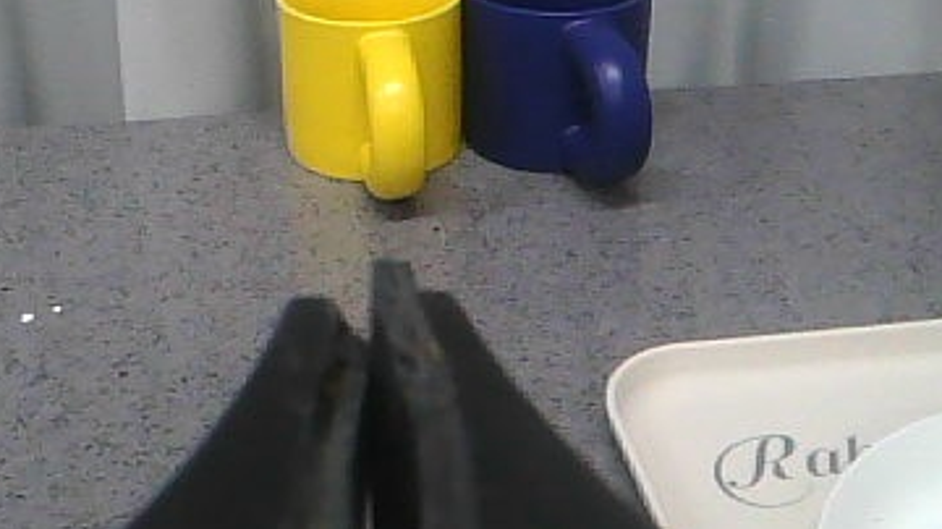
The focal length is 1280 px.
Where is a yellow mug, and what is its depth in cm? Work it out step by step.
Location: (370, 30)
Endpoints: (283, 81), (459, 81)
Size in the image = 459 - 283 = 176 px
Real size ≈ 8.3 cm
Depth = focal length × real size / size in the image = 1280 × 8.3 / 176 = 60.4 cm
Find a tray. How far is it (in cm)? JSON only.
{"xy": [741, 433], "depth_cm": 42.4}
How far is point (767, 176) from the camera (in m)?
0.592
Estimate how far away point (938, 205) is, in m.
0.559
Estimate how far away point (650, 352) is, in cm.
45.0
